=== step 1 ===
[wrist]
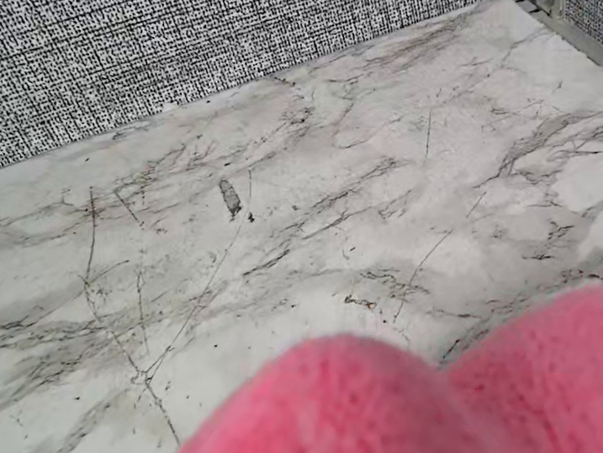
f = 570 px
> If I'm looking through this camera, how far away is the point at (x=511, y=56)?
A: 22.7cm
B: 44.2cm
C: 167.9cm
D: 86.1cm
B
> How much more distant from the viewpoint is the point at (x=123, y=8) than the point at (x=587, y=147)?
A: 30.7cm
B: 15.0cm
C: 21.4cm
B
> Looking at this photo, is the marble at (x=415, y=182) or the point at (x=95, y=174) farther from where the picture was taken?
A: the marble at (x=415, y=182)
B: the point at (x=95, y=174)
B
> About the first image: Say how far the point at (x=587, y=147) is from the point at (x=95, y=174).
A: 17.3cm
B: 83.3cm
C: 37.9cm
C
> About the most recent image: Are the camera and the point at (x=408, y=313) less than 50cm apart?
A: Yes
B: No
A
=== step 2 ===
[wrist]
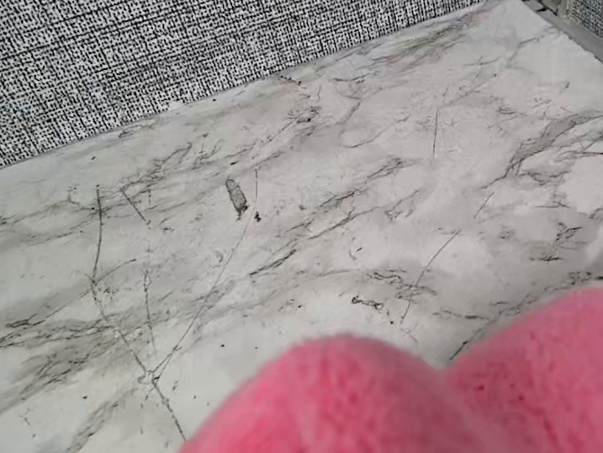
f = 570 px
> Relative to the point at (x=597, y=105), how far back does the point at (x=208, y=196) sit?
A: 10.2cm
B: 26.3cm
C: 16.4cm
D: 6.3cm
D
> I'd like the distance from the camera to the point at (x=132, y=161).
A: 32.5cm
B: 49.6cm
B
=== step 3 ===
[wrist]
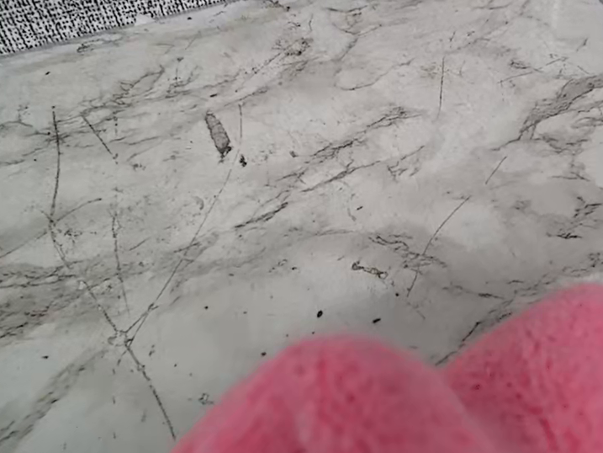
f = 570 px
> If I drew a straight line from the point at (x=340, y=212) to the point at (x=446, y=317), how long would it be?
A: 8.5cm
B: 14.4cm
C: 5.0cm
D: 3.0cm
A
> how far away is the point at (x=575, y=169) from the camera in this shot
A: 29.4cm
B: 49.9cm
A
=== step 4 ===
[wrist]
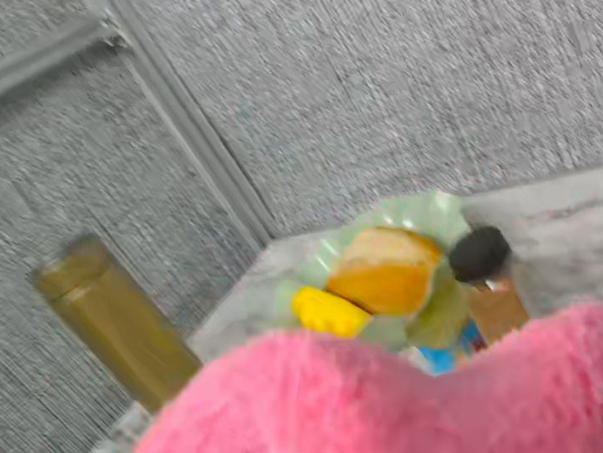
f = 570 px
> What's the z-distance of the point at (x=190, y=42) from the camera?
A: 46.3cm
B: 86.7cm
B
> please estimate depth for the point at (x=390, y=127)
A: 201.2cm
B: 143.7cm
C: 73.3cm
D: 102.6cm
C
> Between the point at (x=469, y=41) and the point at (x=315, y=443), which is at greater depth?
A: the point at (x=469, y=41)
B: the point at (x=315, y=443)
A
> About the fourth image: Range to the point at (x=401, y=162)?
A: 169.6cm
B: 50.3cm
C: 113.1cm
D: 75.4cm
D
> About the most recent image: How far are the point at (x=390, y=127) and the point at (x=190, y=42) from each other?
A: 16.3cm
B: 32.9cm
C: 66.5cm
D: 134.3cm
B
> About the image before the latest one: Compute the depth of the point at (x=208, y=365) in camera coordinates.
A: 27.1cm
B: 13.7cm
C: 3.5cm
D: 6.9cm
A
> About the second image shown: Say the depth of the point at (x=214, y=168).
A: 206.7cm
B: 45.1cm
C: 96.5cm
B
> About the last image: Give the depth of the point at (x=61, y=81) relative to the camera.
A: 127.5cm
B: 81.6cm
B
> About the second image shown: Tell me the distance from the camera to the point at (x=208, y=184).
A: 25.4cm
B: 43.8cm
B
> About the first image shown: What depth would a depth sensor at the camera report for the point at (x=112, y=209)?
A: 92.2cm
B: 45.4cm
B
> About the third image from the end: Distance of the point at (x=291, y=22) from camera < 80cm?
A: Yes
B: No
A
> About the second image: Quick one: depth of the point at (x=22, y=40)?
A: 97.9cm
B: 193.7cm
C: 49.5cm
C
